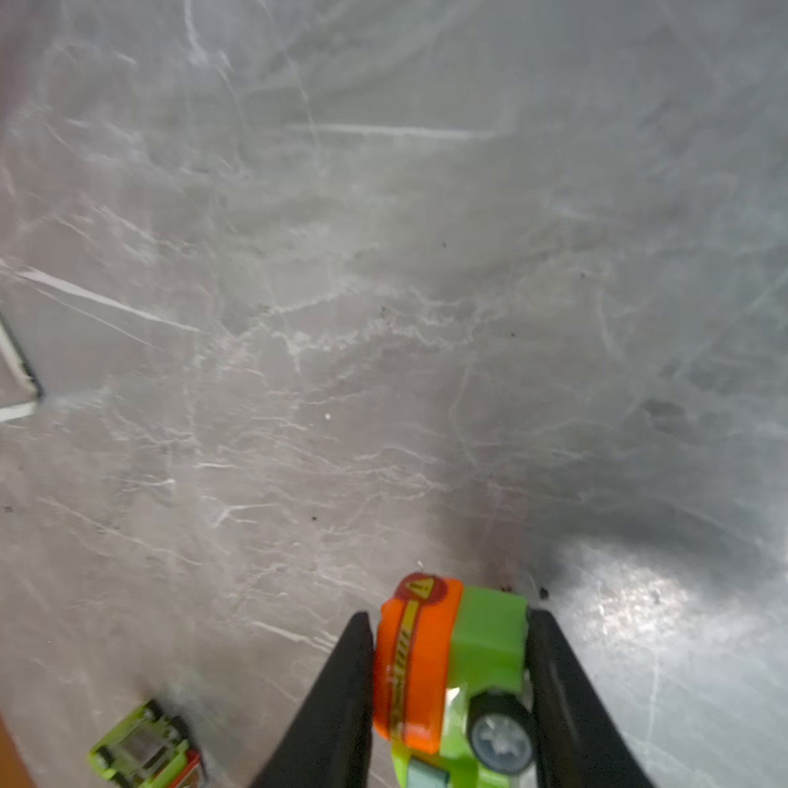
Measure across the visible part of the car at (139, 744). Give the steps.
Real span ≈ 4.8 cm
Edge pixels: (96, 744), (192, 744)
Span in pixels = 192 - 96 = 96 px
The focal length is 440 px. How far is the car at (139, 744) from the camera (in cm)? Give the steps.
Depth = focal length × real span / span in pixels = 440 × 4.8 / 96 = 22.0 cm
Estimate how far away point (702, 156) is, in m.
0.085
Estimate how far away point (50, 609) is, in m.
0.292
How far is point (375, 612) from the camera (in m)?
0.151
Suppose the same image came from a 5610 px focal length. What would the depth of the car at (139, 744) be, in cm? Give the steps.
Depth = focal length × real span / span in pixels = 5610 × 4.8 / 96 = 280.5 cm
